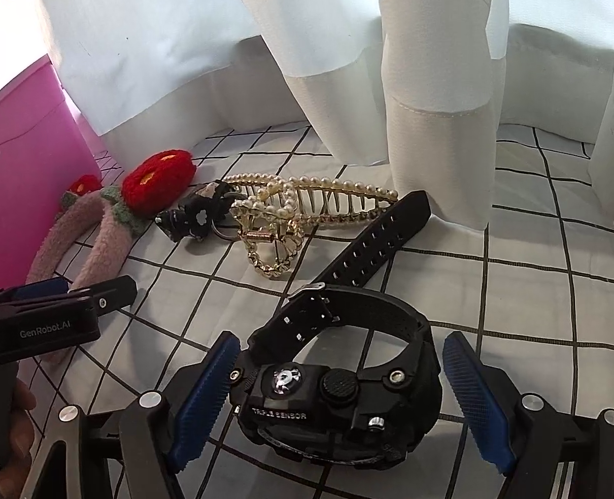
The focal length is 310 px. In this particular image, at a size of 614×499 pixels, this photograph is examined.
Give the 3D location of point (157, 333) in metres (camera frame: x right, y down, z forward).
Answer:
(-0.085, 0.045, 0.157)

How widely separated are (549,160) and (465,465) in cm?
19.9

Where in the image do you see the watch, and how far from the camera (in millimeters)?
[340,383], 67 millimeters

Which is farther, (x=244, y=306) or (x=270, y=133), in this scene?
(x=270, y=133)

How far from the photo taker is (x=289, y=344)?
12.1 cm

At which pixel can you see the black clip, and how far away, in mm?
(193,218), 179 mm

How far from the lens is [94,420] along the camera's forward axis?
66 millimetres

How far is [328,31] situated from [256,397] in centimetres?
17.1

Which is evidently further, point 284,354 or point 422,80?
point 284,354

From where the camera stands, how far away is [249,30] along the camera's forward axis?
0.220 metres

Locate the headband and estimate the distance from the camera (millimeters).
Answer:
[101,246], 183 millimeters

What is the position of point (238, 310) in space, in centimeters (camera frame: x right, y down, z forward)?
(-3.5, 3.0, 15.2)

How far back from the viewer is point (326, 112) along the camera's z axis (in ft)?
0.579

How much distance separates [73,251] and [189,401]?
271 mm

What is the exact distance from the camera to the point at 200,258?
0.605ft

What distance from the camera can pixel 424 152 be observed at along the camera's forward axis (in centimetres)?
11.9

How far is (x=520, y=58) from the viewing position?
155 mm

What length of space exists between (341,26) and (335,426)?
0.184m

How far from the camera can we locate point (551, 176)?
0.505ft

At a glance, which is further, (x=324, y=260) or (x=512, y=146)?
(x=512, y=146)
